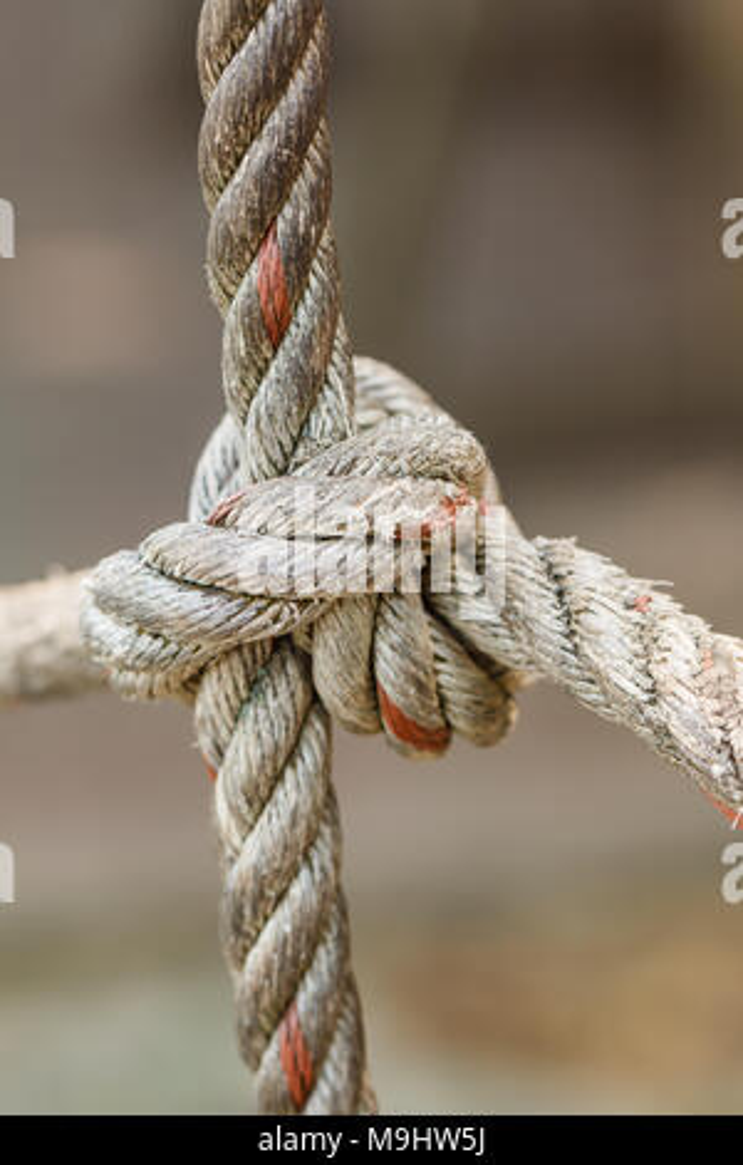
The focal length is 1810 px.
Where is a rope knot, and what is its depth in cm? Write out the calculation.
Position in the image: (323, 576)
Endpoints: (90, 601), (481, 561)
Span in pixels = sqrt((481 - 90)**2 + (601 - 561)**2) = 393 px
True span ~ 5.3 cm
Depth = focal length * true span / span in pixels = 1810 * 5.3 / 393 = 24.4 cm
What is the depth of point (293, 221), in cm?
23.6
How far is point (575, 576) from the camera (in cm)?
24.3
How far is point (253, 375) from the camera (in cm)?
24.2
